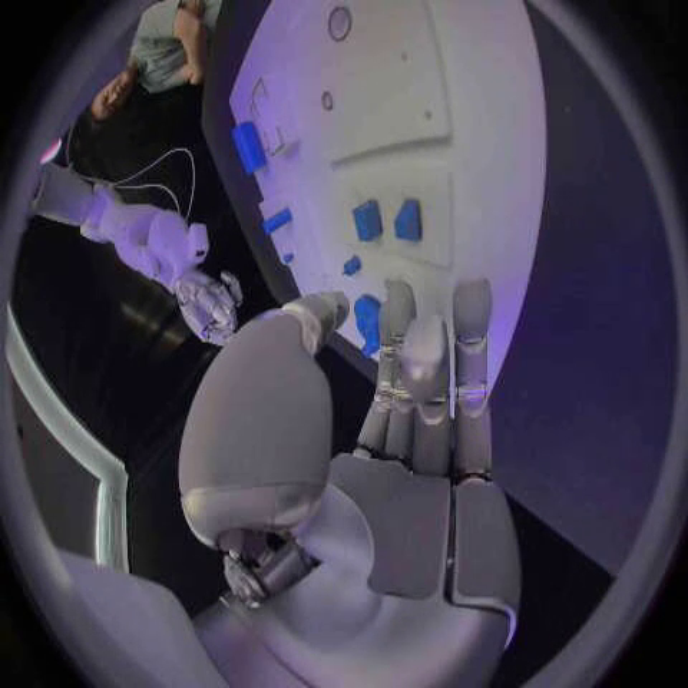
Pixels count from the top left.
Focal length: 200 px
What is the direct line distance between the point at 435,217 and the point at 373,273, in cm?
Close to 9.8 cm.

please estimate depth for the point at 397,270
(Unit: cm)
About 16.9 cm from the camera.

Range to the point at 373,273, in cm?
I'd say 20.2 cm.

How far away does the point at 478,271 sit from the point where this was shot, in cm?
I'd estimate 10.9 cm.

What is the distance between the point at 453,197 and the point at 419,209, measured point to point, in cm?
Just about 2.4 cm.

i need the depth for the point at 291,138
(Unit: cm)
About 15.7 cm.

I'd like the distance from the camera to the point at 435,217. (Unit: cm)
10.8 cm or so.

